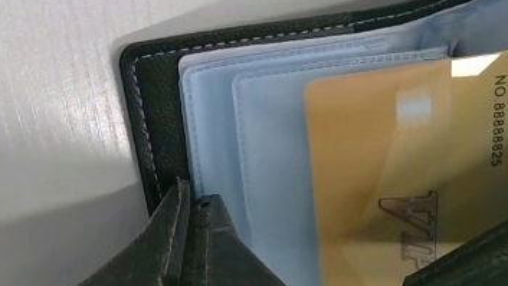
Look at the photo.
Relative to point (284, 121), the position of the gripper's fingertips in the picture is lower.
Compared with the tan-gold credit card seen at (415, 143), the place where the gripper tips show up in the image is lower.
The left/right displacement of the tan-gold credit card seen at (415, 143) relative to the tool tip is 54 mm to the right.
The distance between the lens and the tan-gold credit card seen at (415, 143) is 143 mm.
